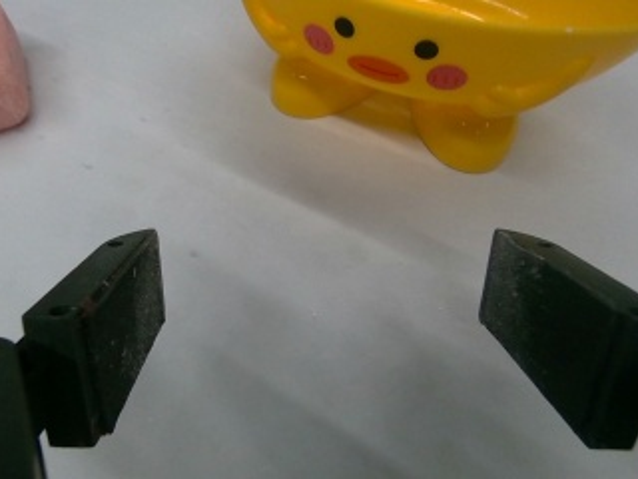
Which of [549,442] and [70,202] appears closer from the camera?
[549,442]

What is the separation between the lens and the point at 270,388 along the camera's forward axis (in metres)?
0.114

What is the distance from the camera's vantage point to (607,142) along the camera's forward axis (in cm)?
16.1

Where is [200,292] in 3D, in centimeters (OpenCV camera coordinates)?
(-3.5, 1.6, 12.6)

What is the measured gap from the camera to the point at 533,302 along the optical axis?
0.278 feet

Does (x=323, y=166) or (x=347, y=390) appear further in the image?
(x=323, y=166)

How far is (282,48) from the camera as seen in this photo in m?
0.128

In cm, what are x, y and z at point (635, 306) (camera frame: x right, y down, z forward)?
(4.8, 1.0, 6.9)

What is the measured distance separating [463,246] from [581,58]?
57 mm

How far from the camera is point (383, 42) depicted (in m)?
0.108

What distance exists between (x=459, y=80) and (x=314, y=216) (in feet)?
0.187

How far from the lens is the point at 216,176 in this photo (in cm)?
14.7

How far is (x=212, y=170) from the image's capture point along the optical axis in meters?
0.148

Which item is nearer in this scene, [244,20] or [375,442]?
[375,442]

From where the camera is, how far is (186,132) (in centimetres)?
15.6

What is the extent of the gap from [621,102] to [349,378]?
0.148m
